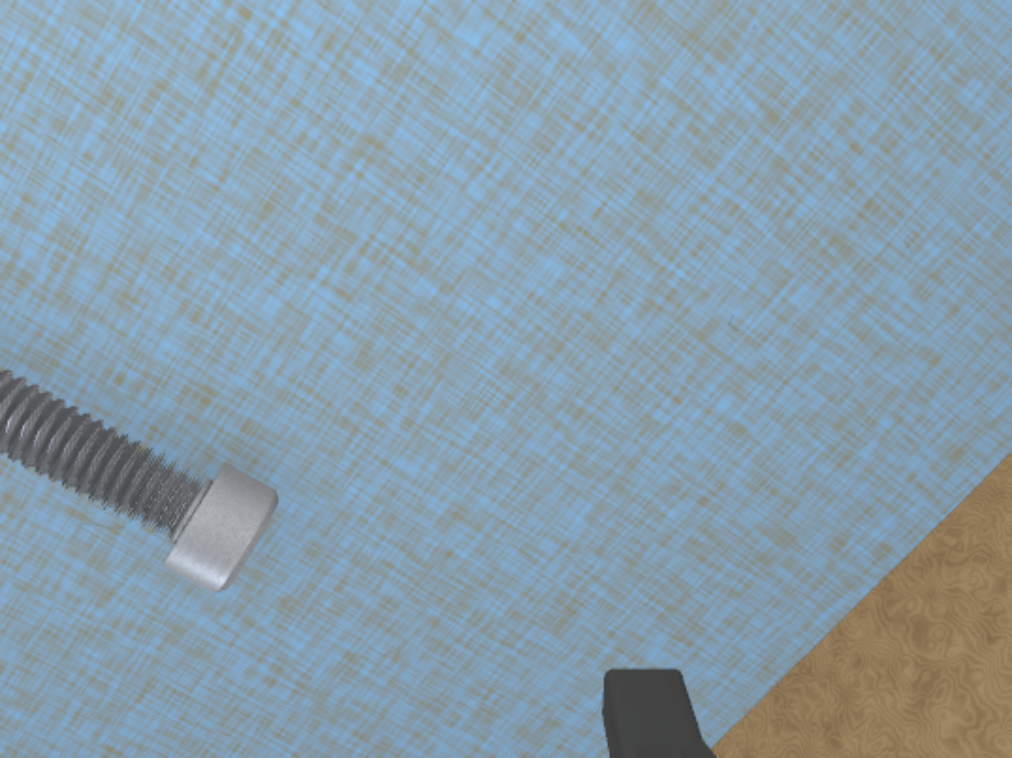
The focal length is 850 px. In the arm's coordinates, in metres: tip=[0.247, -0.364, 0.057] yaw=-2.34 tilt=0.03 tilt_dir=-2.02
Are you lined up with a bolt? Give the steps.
Bolt: pixel (78, 450)
Going straight down, the gripper lands at: (379, 332)
Offset right in the picture ≈ -0.073 m
Offset up in the picture ≈ -0.024 m
Picture right, in the arm's axes = (cos(yaw), sin(yaw)) = (cos(-2.34), sin(-2.34)) = (-0.696, -0.718)
Picture up, in the arm's axes = (-sin(yaw), cos(yaw)) = (0.718, -0.696)
Move = offset right × picture right + offset up × picture up = -0.073 × (-0.696, -0.718) + (-0.024) × (0.718, -0.696) = (0.034, 0.069) m
Goal = tip + move = (0.247, -0.364) + (0.034, 0.069) = (0.281, -0.295) m
Distance to move = √(0.034² + 0.069²) = 0.077 m
Lined up (within 0.02 m)? 0.077 ≥ 0.02, so no
